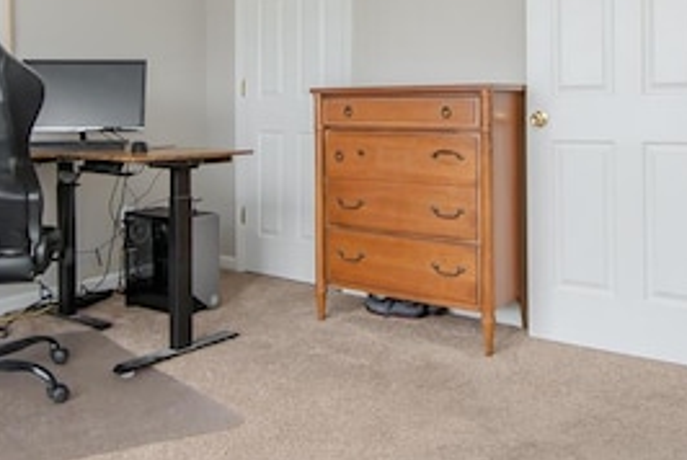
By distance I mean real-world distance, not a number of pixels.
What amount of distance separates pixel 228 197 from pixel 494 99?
205 cm

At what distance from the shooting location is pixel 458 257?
2975mm

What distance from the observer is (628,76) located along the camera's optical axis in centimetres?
279

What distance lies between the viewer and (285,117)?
4050mm

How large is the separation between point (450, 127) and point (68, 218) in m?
1.80

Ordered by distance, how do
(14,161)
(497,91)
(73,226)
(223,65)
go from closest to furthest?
1. (14,161)
2. (497,91)
3. (73,226)
4. (223,65)

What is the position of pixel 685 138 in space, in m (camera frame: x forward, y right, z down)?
(2.72, 1.28, -0.37)

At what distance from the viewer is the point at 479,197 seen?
2.87m

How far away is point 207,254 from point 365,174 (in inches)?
37.2

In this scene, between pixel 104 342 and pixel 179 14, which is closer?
pixel 104 342

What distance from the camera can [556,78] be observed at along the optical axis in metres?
2.96

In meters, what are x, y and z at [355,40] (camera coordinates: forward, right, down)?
(3.72, 0.06, -1.04)

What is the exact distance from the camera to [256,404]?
8.14ft

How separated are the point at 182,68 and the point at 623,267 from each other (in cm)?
271

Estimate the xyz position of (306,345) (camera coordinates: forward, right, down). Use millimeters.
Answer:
(3078, -166, 451)

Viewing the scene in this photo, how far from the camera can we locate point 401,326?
332 cm

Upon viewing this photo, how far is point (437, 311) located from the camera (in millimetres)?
3501

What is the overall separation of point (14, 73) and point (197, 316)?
64.3 inches

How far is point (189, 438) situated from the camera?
2234 mm

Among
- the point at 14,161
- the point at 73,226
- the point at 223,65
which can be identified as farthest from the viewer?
the point at 223,65

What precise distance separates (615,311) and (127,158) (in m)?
2.03

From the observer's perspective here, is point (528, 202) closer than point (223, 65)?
Yes
